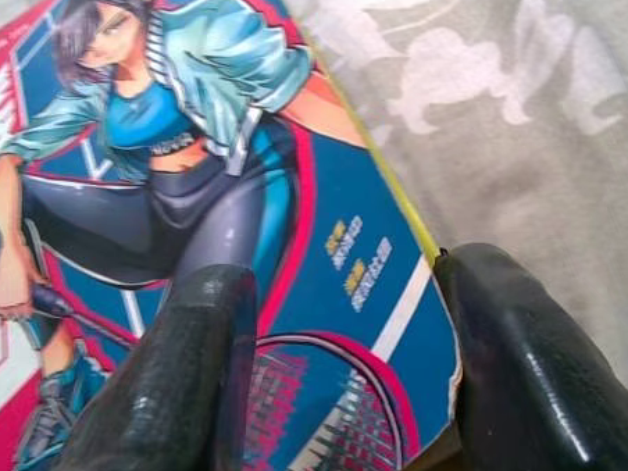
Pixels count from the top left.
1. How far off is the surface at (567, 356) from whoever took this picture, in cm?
approximately 6.8 cm
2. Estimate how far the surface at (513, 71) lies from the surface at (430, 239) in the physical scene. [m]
approximately 0.047 m
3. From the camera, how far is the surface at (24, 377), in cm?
approximately 14.7 cm
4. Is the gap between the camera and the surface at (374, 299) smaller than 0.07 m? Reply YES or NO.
NO
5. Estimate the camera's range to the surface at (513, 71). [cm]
approximately 12.7 cm
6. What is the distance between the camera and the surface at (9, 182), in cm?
approximately 17.9 cm
